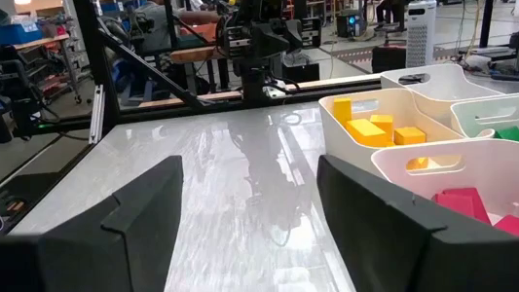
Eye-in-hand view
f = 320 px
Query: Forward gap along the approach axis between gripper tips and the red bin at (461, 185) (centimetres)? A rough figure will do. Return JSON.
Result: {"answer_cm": 18}
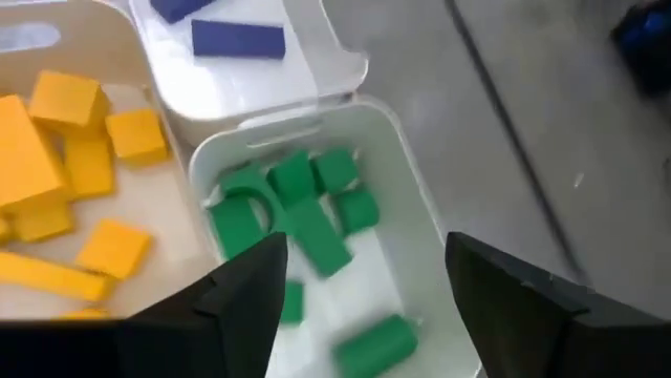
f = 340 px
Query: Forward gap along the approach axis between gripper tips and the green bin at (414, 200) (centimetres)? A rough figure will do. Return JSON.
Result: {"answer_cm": 13}
